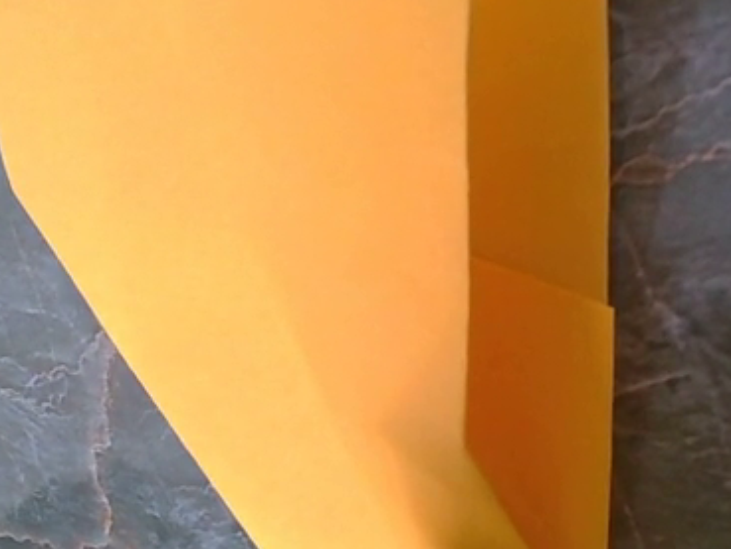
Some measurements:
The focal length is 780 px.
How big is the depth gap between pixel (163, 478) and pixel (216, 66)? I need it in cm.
3.6 centimeters.

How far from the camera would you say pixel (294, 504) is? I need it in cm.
10.4 centimeters.

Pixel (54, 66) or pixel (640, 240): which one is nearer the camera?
Pixel (640, 240).

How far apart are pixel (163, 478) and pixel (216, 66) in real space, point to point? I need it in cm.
6.8 centimeters.

